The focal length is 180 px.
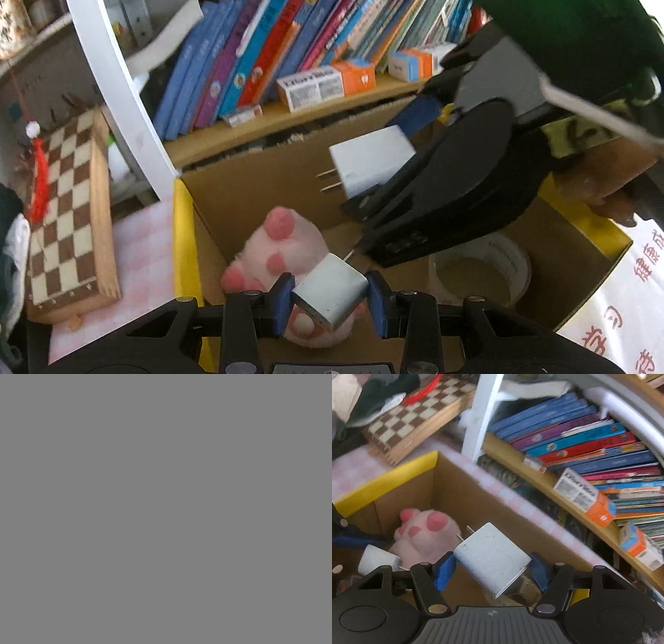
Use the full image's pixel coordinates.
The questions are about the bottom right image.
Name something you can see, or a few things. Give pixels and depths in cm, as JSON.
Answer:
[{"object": "plush paw", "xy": [423, 532], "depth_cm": 18.2}, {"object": "larger white charger", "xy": [491, 559], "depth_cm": 13.2}]

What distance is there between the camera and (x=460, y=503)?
232mm

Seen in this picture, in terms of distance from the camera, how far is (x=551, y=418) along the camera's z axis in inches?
13.98

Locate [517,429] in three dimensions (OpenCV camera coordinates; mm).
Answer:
(47, -191, 410)

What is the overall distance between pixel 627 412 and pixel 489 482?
0.974 ft

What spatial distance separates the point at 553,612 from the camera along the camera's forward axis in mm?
52

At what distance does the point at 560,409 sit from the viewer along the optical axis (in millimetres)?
333

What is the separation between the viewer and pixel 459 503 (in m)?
0.233

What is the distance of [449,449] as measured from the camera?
0.425 m

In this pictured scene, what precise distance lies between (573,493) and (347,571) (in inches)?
16.21

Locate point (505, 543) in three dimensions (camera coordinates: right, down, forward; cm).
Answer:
(0.5, 2.7, 14.1)

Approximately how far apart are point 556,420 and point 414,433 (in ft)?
0.981

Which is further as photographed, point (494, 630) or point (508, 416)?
point (508, 416)

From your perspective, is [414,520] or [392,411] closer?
[414,520]

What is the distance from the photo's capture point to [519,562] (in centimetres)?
13.2

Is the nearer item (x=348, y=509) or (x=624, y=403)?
(x=348, y=509)

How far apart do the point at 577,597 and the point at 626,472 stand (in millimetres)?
296

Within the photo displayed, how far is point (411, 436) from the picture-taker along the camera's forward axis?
1.049 feet
